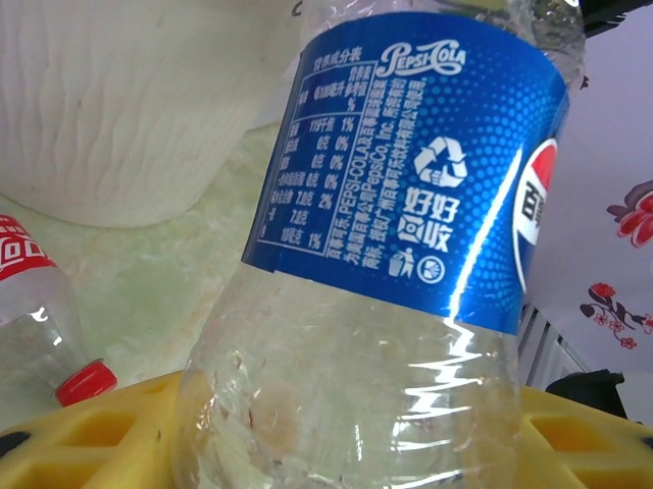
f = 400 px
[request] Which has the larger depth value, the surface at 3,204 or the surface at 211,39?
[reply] the surface at 3,204
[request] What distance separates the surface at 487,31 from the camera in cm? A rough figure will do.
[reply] approximately 6 cm
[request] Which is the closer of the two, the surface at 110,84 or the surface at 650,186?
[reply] the surface at 110,84
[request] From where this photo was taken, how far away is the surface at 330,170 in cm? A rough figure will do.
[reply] approximately 7 cm
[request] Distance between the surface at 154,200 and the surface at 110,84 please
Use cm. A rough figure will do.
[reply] approximately 13 cm
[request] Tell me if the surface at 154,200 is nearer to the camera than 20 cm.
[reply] no
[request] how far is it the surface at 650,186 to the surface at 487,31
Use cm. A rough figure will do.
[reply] approximately 64 cm
